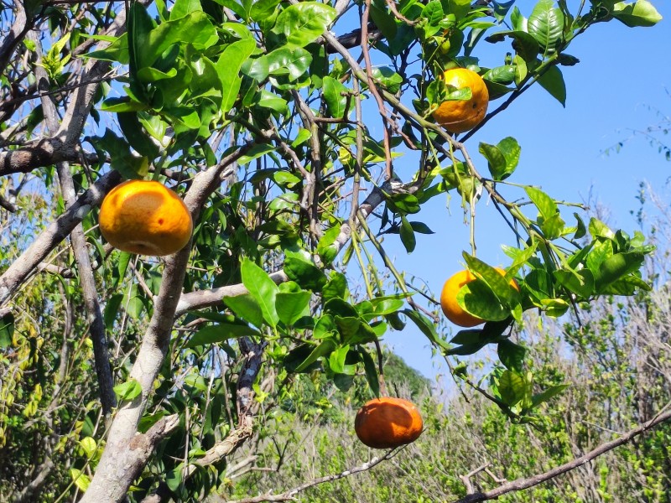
- Distance of the glossy green leaf at pixel (x=220, y=334) from the lens, in inches?
- 30.7 in
- Distance of the surface at (x=204, y=81) from the lens, in inches?
- 28.8 in
- Distance of the surface at (x=141, y=83) from the lens, in inches?
- 27.6 in
- Distance of the orange fruit at pixel (x=145, y=219) from the lens, in inches?
- 28.6 in
- Distance of the surface at (x=153, y=232) from the lens, in inches?
- 28.7 in
- Distance of the surface at (x=460, y=80) from the lens, in inches?
- 35.6 in
